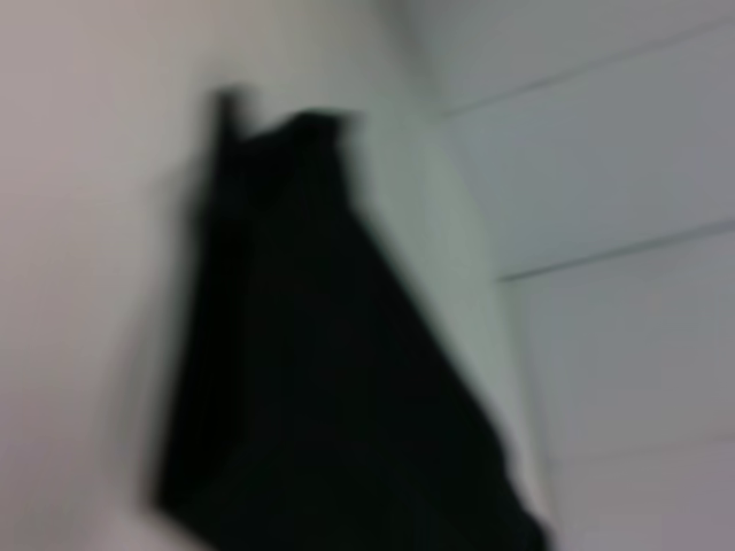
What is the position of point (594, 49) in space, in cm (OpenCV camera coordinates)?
(31.9, -31.3, 95.9)

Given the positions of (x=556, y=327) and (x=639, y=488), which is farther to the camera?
(x=556, y=327)

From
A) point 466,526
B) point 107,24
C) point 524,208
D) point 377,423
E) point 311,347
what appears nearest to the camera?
point 107,24

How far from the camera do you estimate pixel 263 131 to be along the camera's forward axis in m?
0.321

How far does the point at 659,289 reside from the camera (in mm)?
1135

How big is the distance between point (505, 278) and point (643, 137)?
0.955 feet

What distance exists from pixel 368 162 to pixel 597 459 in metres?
0.702

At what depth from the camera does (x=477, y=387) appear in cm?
65.9

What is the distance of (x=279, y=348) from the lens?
0.906 feet

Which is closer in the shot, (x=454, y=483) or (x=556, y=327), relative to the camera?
(x=454, y=483)

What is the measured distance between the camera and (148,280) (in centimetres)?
20.7

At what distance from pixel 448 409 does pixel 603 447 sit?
1.914ft

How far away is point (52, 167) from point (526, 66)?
89.9 cm

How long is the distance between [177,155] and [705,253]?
1.097 meters

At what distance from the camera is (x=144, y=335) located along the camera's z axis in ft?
0.647

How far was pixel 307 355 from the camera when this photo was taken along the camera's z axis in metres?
0.300

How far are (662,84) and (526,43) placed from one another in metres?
0.206

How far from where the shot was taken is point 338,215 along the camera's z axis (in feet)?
1.269

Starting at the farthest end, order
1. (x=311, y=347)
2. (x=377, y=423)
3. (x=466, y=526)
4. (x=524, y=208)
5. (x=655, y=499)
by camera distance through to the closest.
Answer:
1. (x=524, y=208)
2. (x=655, y=499)
3. (x=466, y=526)
4. (x=377, y=423)
5. (x=311, y=347)

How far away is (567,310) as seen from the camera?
1177mm

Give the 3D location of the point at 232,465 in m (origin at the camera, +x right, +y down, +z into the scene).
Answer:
(-0.040, 0.059, 0.223)

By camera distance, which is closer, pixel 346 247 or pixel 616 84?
pixel 346 247

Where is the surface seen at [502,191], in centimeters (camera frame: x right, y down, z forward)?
(23.1, -14.3, 113.3)
